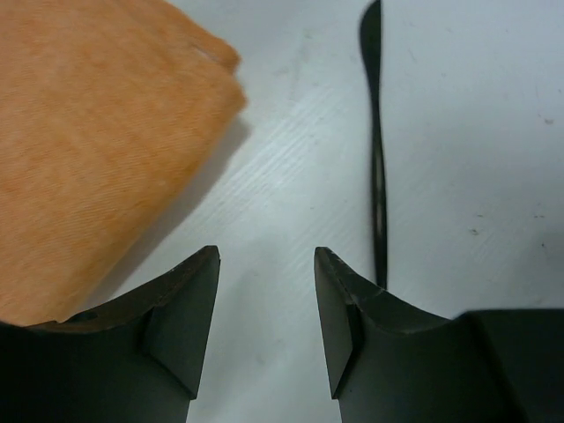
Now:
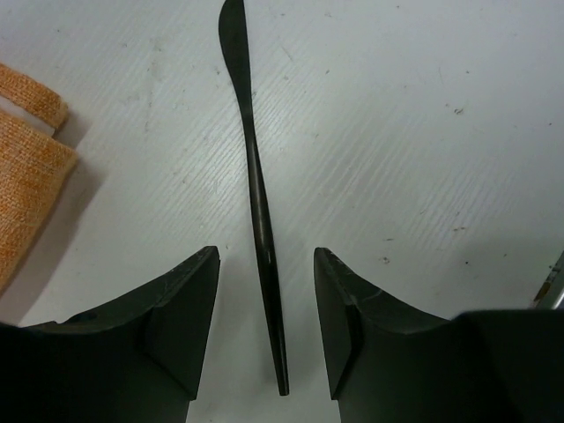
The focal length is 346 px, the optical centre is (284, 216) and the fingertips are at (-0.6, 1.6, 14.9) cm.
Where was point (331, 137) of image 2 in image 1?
[441, 126]
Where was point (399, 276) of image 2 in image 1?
[484, 247]
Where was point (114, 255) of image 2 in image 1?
[253, 192]
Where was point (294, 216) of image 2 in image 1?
[405, 183]
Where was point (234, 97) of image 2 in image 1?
[366, 83]
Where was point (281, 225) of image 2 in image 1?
[394, 188]
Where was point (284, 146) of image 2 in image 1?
[402, 128]
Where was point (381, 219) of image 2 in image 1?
[474, 198]
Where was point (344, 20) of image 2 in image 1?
[461, 36]
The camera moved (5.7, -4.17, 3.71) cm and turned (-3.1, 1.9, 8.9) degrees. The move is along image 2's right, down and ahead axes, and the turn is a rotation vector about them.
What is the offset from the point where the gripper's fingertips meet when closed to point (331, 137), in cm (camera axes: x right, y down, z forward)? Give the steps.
Match in image 1: (441, 126)
Lens distortion: small
With the camera's turn undone = (441, 126) rotated by (3.1, -1.9, -8.9) degrees = (413, 85)
Disparity in x = 413 - 331 = 82 px
Pixels from centre = 413 - 284 = 129 px
Depth = (focal length * move right - pixels from centre * move ahead) / disparity = (346 * 5.7 - 129 * 3.71) / 82 = (1972.2 - 478.59) / 82 = 1493.61 / 82 = 18.2 cm
Right of the camera = (x - centre x) * depth / focal length = (331 - 284) * 18.2 / 346 = 2.5 cm
Down from the camera = (y - centre y) * depth / focal length = (137 - 216) * 18.2 / 346 = -4.2 cm
From the fingertips = (right, down, depth) - fingertips = (2.5, -4.2, 18.2) - (-0.6, 1.6, 14.9) = (3.1, -5.8, 3.3) cm
Would closing now pinch that exact spot? no
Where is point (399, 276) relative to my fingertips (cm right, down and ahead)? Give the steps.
Match in image 1: (484, 247)
Lens distortion: small
With the camera's turn undone = (484, 247) rotated by (3.1, -1.9, -8.9) degrees = (470, 198)
Disparity in y = 198 - 276 = -78 px
Pixels from centre = 198 - 216 = -18 px
Depth = (focal length * move down - pixels from centre * move ahead) / disparity = (346 * (-4.17) - (-18) * 3.71) / (-78) = (-1442.82 - (-66.78)) / (-78) = -1376.04 / (-78) = 17.6 cm
Right of the camera = (x - centre x) * depth / focal length = (399 - 284) * 17.6 / 346 = 5.8 cm
Down from the camera = (y - centre y) * depth / focal length = (276 - 216) * 17.6 / 346 = 3.1 cm
From the fingertips = (right, down, depth) - fingertips = (5.8, 3.1, 17.6) - (-0.6, 1.6, 14.9) = (6.4, 1.5, 2.7) cm
Would closing now pinch that exact spot? no
